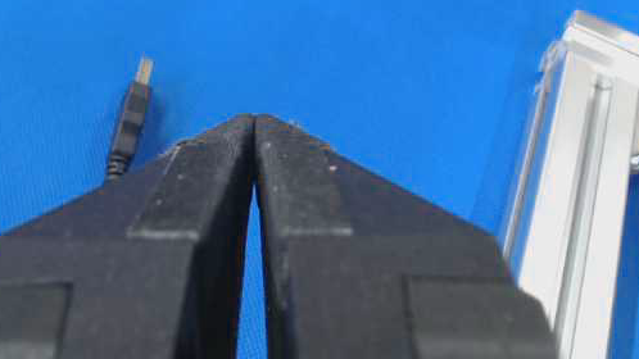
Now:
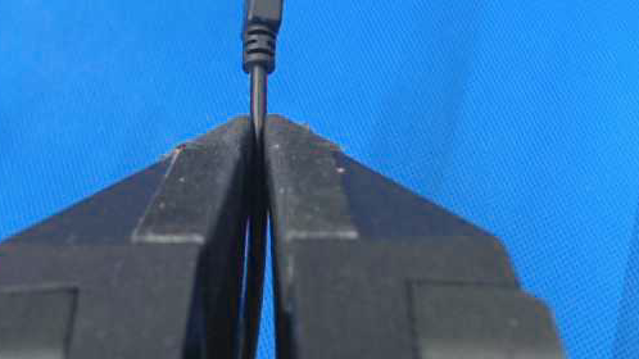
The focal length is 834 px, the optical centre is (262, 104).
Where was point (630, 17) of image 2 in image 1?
[453, 150]
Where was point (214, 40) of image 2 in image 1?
[96, 106]
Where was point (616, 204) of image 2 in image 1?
hidden
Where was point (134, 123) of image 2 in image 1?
[8, 161]
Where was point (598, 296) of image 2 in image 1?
out of view
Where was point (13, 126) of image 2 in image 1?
out of view
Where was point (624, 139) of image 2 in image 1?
hidden
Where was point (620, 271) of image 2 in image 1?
hidden
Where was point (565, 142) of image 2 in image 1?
hidden
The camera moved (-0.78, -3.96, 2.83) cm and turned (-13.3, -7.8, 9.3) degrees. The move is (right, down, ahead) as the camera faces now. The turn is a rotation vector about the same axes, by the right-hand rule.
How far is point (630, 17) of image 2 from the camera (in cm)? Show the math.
Same point in image 1: (453, 150)
Lens distortion: small
Corrected for the turn = (453, 150) rotated by (13.3, 7.8, -9.3) degrees = (571, -90)
Parallax in y = -90 − 17 = -107 px
Pixels from centre = -90 − 104 = -194 px
Depth = (focal length × move down − pixels from centre × move ahead) ÷ parallax = (834 × (-3.96) − (-194) × 2.83) ÷ (-107) = (-3302.64 − (-549.02)) ÷ (-107) = -2753.62 ÷ (-107) = 25.7 cm
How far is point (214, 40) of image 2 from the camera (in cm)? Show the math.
Same point in image 1: (96, 106)
Lens distortion: small
Corrected for the turn = (96, 106) rotated by (13.3, 7.8, -9.3) degrees = (196, -71)
Parallax in y = -71 − 40 = -111 px
Pixels from centre = -71 − 104 = -175 px
Depth = (focal length × move down − pixels from centre × move ahead) ÷ parallax = (834 × (-3.96) − (-175) × 2.83) ÷ (-111) = (-3302.64 − (-495.25)) ÷ (-111) = -2807.39 ÷ (-111) = 25.3 cm
